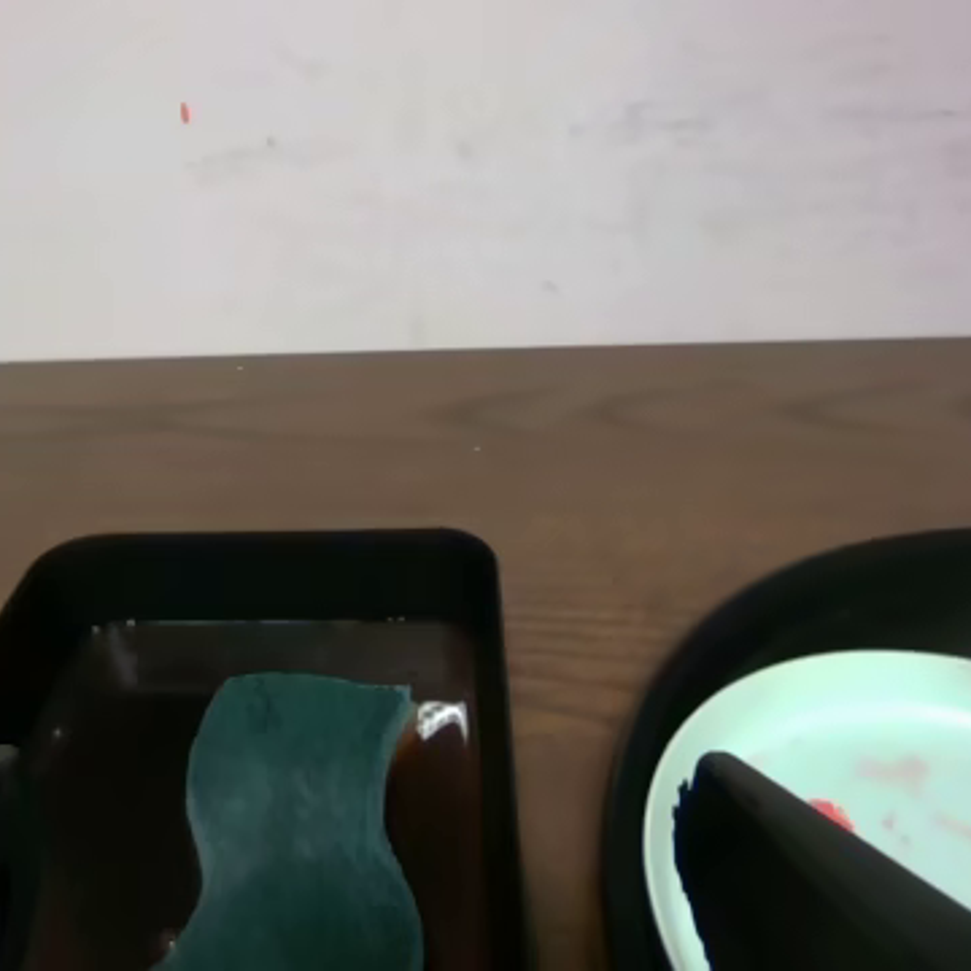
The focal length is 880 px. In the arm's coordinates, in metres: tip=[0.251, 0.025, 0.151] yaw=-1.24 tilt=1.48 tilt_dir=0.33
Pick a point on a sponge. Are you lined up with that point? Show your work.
Sponge: pixel (295, 810)
Going straight down, the gripper lands: below the image
Error right in the image ≈ -0.027 m
Error up in the image ≈ 0.108 m
Image right, in the arm's axes = (cos(yaw), sin(yaw)) = (cos(-1.24), sin(-1.24)) = (0.325, -0.946)
Image up, in the arm's axes = (-sin(yaw), cos(yaw)) = (0.946, 0.325)
Move = error right × image right + error up × image up = -0.027 × (0.325, -0.946) + 0.108 × (0.946, 0.325) = (0.093, 0.061) m
Goal = tip + move = (0.251, 0.025) + (0.093, 0.061) = (0.344, 0.086) m
Length of the move = √(0.093² + 0.061²) = 0.111 m
Lined up (within 0.02 m)? 0.111 ≥ 0.02, so no
